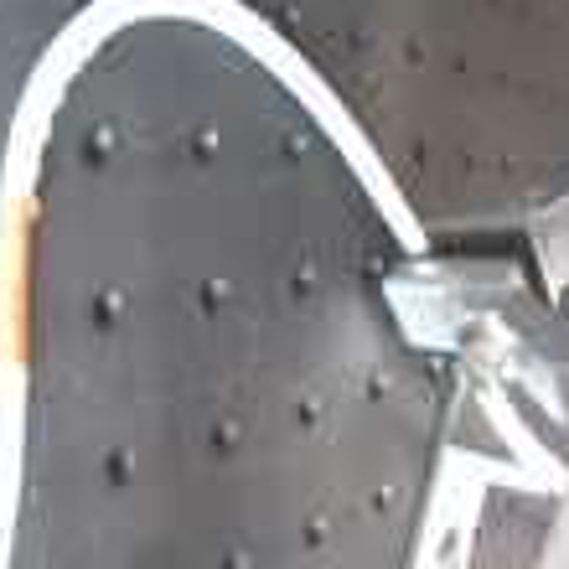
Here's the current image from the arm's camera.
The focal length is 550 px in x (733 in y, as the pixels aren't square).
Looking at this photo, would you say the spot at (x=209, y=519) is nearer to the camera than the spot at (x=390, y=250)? Yes.
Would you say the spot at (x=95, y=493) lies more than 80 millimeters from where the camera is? Yes.
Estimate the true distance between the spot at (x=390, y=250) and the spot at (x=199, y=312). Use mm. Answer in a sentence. The straight-line distance between the spot at (x=390, y=250) and the spot at (x=199, y=312) is 60 millimeters.
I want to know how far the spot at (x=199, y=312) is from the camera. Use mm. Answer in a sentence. Measured from the camera, the spot at (x=199, y=312) is 117 millimeters away.
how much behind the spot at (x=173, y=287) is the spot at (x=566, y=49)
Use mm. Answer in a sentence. Compared with the spot at (x=173, y=287), the spot at (x=566, y=49) is farther from the lens by 110 millimeters.
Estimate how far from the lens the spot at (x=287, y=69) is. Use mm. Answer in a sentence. From the viewpoint of this photo, the spot at (x=287, y=69) is 122 millimeters away.
